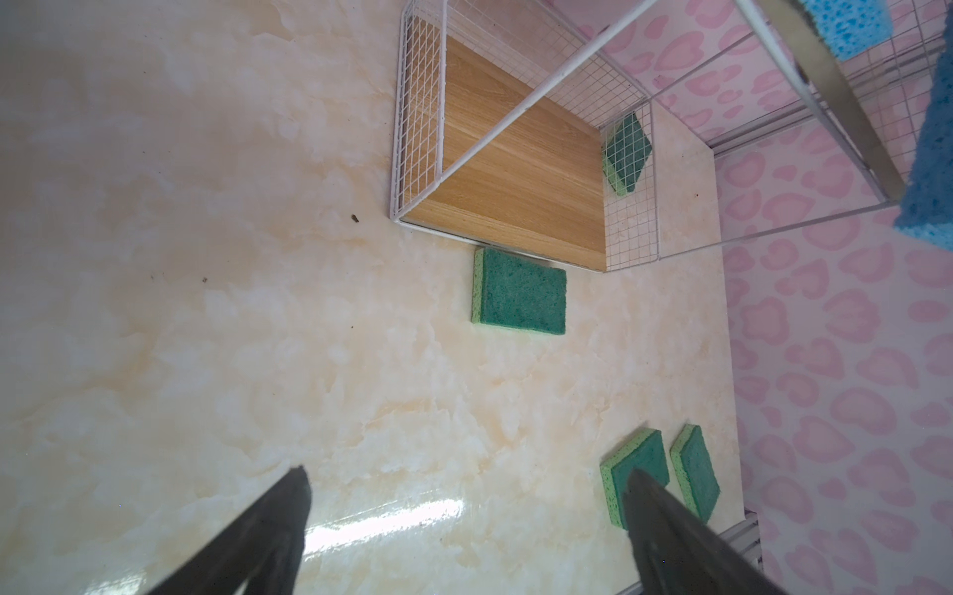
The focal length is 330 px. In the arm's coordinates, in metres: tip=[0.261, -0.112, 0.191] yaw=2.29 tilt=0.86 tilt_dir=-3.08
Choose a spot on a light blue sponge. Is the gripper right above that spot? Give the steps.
Light blue sponge: at (855, 26)
Going straight down, the gripper lands at: (323, 409)
Offset right in the image ≈ 0.112 m
Offset up in the image ≈ 0.140 m
Image right, in the arm's axes = (cos(yaw), sin(yaw)) = (cos(2.29), sin(2.29)) = (-0.659, 0.752)
Image up, in the arm's axes = (-sin(yaw), cos(yaw)) = (-0.752, -0.659)
Move = offset right × image right + offset up × image up = 0.112 × (-0.659, 0.752) + 0.140 × (-0.752, -0.659) = (-0.179, -0.008) m
New position = tip + move = (0.261, -0.112) + (-0.179, -0.008) = (0.082, -0.120) m
Distance to move = √((-0.179)² + (-0.008)²) = 0.179 m
Lined up (within 0.02 m)? 0.179 ≥ 0.02, so no
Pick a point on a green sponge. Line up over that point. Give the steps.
Green sponge: at (517, 288)
Going straight down, the gripper lands at: (323, 409)
Offset right in the image ≈ 0.172 m
Offset up in the image ≈ 0.098 m
Image right, in the arm's axes = (cos(yaw), sin(yaw)) = (cos(2.29), sin(2.29)) = (-0.659, 0.752)
Image up, in the arm's axes = (-sin(yaw), cos(yaw)) = (-0.752, -0.659)
Move = offset right × image right + offset up × image up = 0.172 × (-0.659, 0.752) + 0.098 × (-0.752, -0.659) = (-0.187, 0.065) m
New position = tip + move = (0.261, -0.112) + (-0.187, 0.065) = (0.074, -0.047) m
Distance to move = √((-0.187)² + 0.065²) = 0.198 m
Lined up before the move (within 0.02 m)? 0.198 ≥ 0.02, so no
